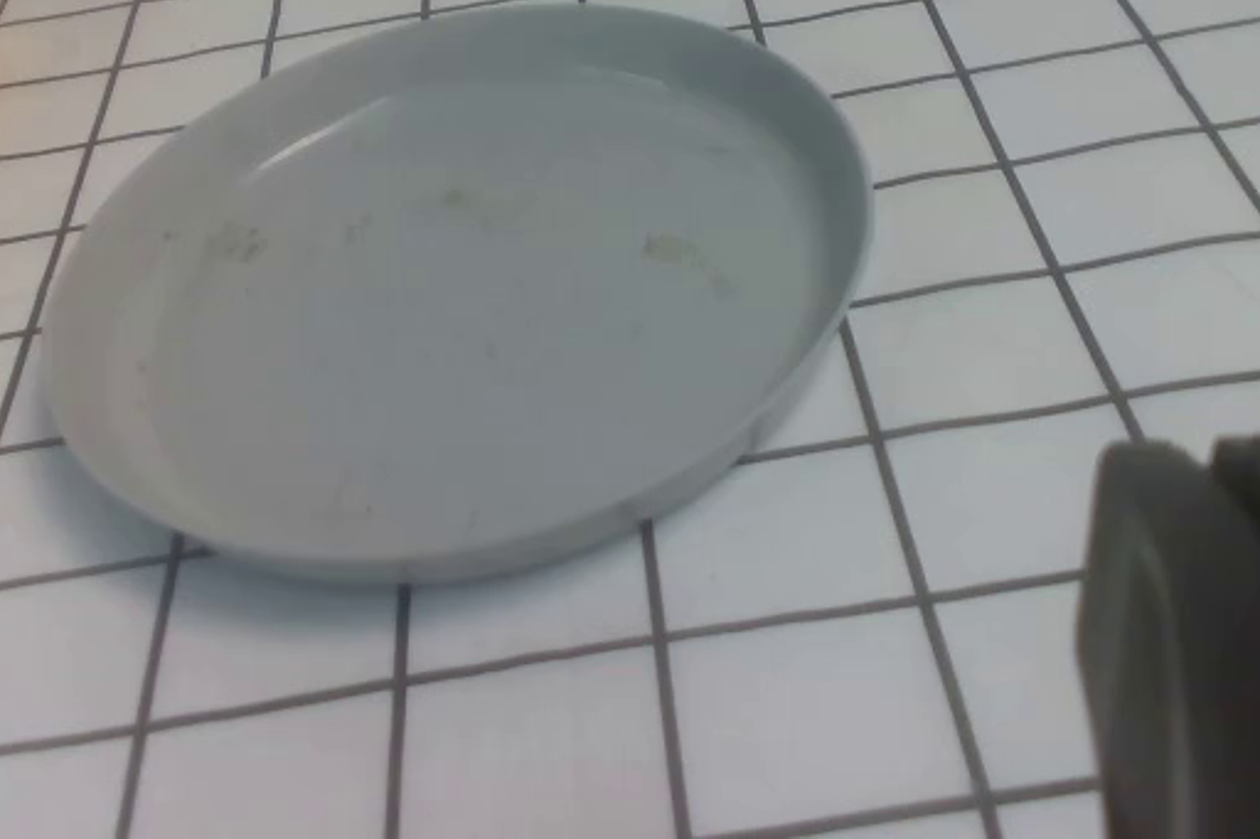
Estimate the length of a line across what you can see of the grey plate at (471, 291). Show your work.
Physical size ≈ 19.3 cm
Edge pixels: (51, 400), (870, 195)
Size in the image = √((870 - 51)² + (400 - 195)²) = 844 px
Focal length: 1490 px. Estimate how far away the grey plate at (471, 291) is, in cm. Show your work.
Depth = focal length × physical size / size in the image = 1490 × 19.3 / 844 = 34.1 cm
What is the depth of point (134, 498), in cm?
31.2
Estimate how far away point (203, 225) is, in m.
0.407
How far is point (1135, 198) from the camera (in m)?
0.359
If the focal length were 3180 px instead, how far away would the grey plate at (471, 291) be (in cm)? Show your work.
Depth = focal length × physical size / size in the image = 3180 × 19.3 / 844 = 72.7 cm
